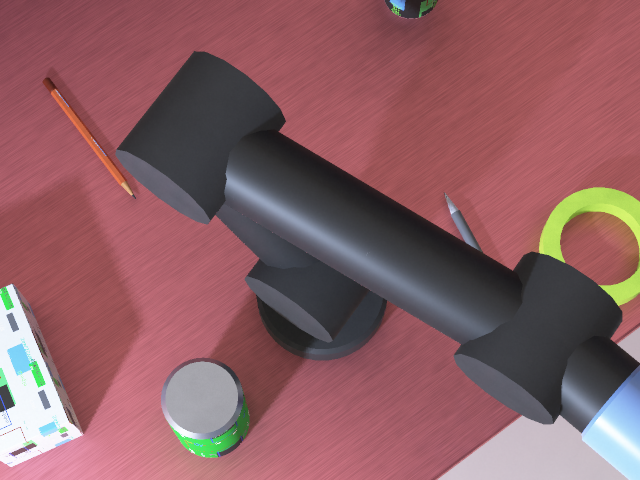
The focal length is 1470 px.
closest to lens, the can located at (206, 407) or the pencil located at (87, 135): the can
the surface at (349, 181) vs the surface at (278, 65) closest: the surface at (349, 181)
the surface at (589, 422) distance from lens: 1.07 metres
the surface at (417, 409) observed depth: 1.30 metres
